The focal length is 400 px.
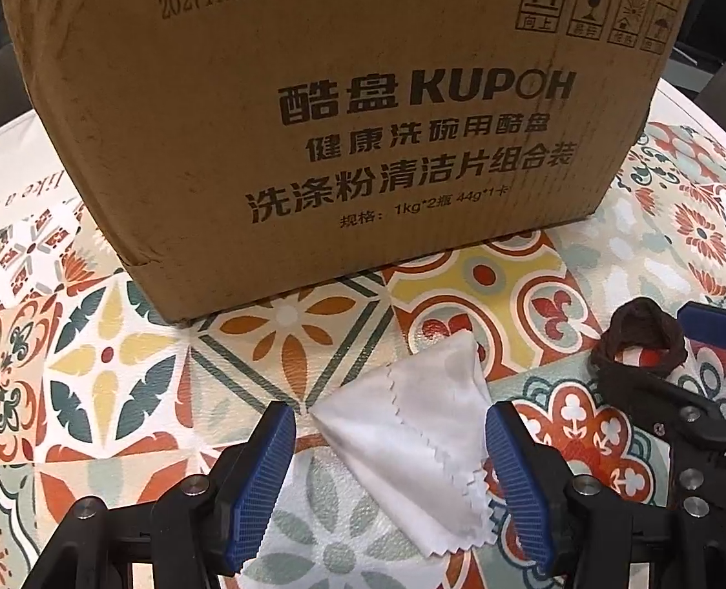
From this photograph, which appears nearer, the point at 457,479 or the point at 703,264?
the point at 457,479

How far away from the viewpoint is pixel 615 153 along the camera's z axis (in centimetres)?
15.4

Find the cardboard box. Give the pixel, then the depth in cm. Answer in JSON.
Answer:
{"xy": [344, 128], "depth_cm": 11.1}

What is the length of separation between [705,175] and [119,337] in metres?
0.441

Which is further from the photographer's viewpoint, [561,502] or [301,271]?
[301,271]

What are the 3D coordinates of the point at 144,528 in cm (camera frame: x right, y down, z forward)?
(-4.9, 5.0, 6.6)

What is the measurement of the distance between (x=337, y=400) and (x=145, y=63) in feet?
0.385

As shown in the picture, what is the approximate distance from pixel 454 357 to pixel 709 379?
143 mm

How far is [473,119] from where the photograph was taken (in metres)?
0.121

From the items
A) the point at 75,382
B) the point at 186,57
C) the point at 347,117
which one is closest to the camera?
the point at 186,57

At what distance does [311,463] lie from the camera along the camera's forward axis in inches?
5.21

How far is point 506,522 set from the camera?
0.117 meters

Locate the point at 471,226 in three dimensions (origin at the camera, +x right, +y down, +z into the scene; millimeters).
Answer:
(48, -31, 172)

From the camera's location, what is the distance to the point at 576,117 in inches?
5.09

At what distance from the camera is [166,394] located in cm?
14.8

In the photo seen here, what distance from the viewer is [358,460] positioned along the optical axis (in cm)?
12.4

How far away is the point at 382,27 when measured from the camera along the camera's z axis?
87 mm

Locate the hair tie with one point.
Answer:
(641,321)

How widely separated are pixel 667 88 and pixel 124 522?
0.617 meters
